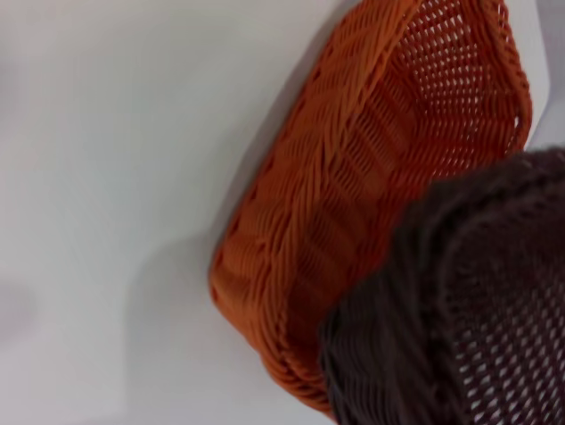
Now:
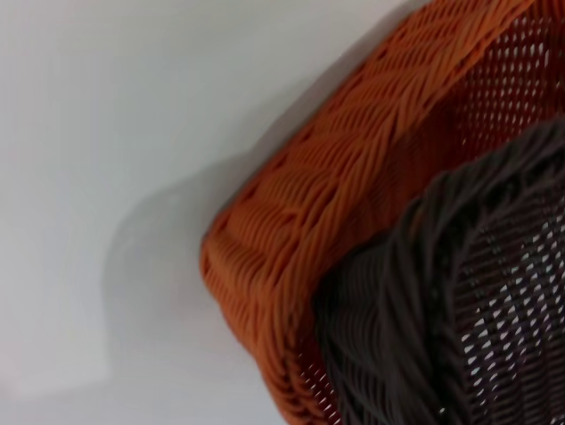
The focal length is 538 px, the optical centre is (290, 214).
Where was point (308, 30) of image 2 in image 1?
[242, 77]
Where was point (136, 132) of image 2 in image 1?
[121, 211]
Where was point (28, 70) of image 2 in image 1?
[20, 197]
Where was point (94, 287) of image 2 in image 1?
[126, 340]
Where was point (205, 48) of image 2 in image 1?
[156, 126]
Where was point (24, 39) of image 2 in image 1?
[9, 175]
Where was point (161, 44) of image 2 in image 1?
[119, 137]
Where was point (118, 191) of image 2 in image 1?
[121, 261]
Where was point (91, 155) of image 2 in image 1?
[90, 242]
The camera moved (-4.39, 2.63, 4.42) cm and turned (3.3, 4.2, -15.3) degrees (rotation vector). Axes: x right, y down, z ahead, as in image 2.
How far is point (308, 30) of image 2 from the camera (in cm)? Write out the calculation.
Same point in image 1: (242, 77)
Lens distortion: small
Without the rotation = (242, 77) rotated by (-3.3, -4.2, 15.3) degrees = (237, 95)
Shift in x = 237 - 308 = -71 px
Pixels from centre = 237 - 290 = -53 px
Depth = (focal length * move right - pixels from centre * move ahead) / shift = (538 * (-4.39) - (-53) * 4.42) / (-71) = (-2361.82 - (-234.26)) / (-71) = -2127.56 / (-71) = 30.0 cm
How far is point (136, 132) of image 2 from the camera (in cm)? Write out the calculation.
Same point in image 1: (121, 211)
Lens distortion: small
Without the rotation = (121, 211) rotated by (-3.3, -4.2, 15.3) degrees = (80, 191)
Shift in y = 191 - 132 = 59 px
Pixels from centre = 191 - 214 = -23 px
Depth = (focal length * move down - pixels from centre * move ahead) / shift = (538 * 2.63 - (-23) * 4.42) / 59 = (1414.94 - (-101.66)) / 59 = 1516.6 / 59 = 25.7 cm
